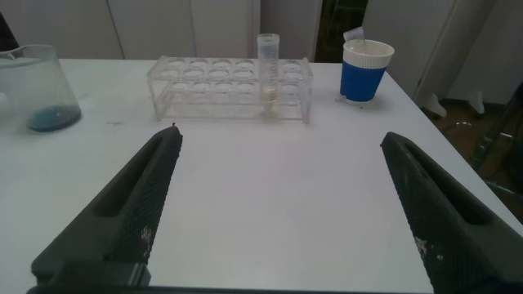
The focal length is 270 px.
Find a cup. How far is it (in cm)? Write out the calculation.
Pixel: (368, 53)
Edge pixels: (364, 102), (370, 40)
Size in the image = √((370 - 364)² + (102 - 40)²) = 62 px
Physical size ≈ 10.3 cm
Distance from the camera = focal length × physical size / size in the image = 270 × 10.3 / 62 = 44.9 cm
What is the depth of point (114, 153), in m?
0.354
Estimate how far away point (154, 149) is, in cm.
10.2
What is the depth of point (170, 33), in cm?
130.8
